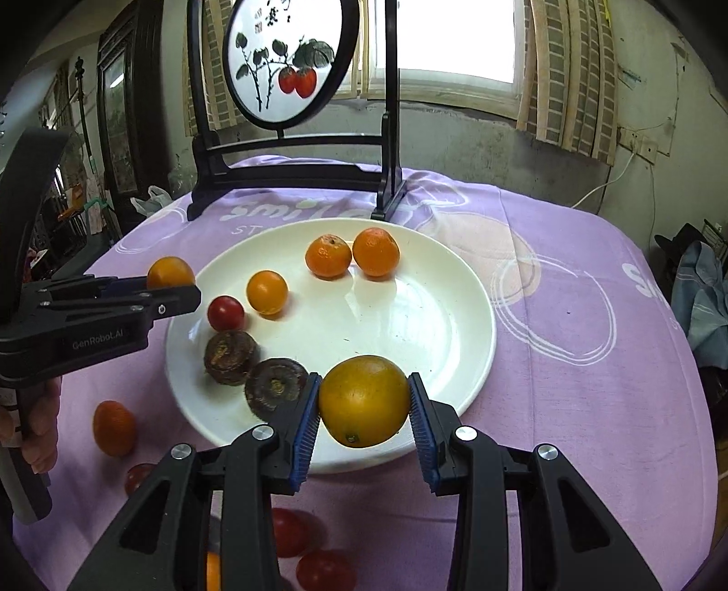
How far would I have to move to get from the white plate near (432, 318) to the point at (349, 149) in a straight line? Answer in a sentence.
It comes to 92.2 cm.
Depth of the white plate near (432, 318) from the viewer? Tell me briefly.
Maybe 22.2 cm.
Which is further off, the red tomato near (225, 313) or the point at (349, 149)? Answer in a sentence.
The farther one is the point at (349, 149).
Could you estimate how far the point at (241, 137) is from the camera? Tell me briefly.
Estimated at 96.8 cm.
Quick one: depth of the point at (359, 350)? Tell me briefly.
Depth: 20.3 cm.
